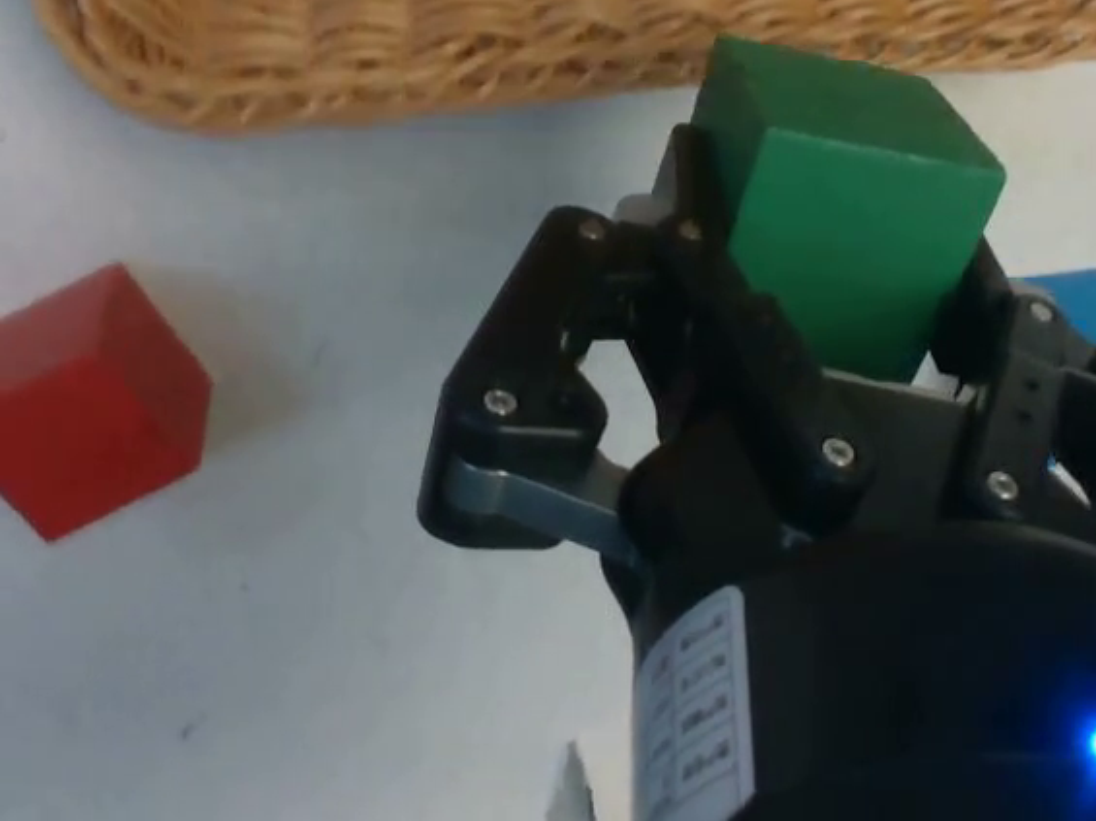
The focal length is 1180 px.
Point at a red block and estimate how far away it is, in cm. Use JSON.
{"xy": [105, 394], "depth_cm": 32.3}
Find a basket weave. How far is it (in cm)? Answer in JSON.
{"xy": [235, 10], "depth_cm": 29.2}
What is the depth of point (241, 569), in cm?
42.5
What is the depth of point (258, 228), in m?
0.359
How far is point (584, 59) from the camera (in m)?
0.291
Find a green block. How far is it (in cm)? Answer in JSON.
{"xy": [860, 185], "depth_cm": 19.5}
